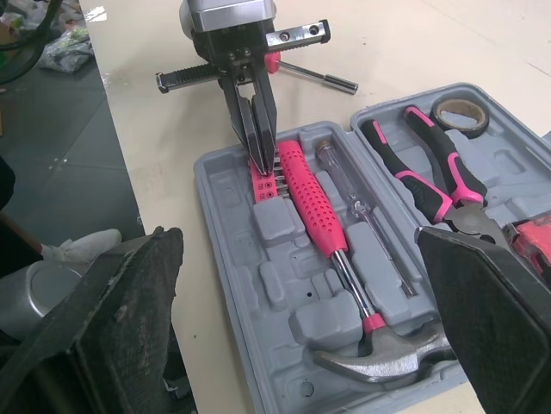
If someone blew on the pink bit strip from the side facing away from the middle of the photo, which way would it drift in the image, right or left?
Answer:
Left.
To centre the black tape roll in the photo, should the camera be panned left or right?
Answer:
Right.
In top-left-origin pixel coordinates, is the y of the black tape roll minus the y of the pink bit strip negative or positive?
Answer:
Negative.
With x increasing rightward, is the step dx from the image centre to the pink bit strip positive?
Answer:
Yes.
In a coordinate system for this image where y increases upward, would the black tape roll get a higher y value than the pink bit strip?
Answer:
Yes.
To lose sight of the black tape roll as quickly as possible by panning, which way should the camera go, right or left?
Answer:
Left.
